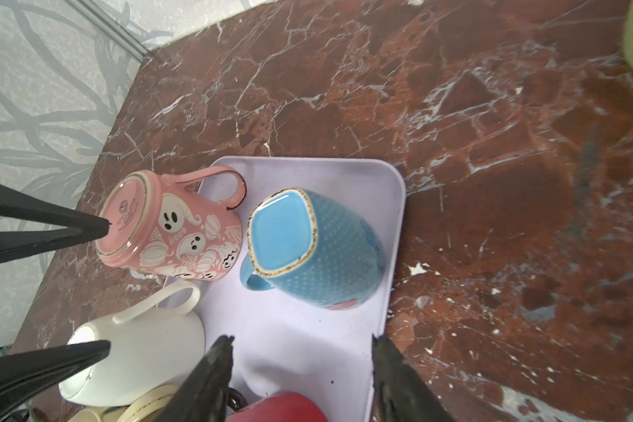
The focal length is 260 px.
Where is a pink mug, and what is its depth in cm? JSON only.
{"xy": [178, 229], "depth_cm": 23.9}
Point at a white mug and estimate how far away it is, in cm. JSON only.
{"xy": [146, 350], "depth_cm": 23.7}
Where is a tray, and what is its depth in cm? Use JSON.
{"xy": [389, 213], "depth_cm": 23.6}
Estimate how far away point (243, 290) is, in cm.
28.8
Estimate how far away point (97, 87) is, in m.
0.67
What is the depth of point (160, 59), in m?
0.62
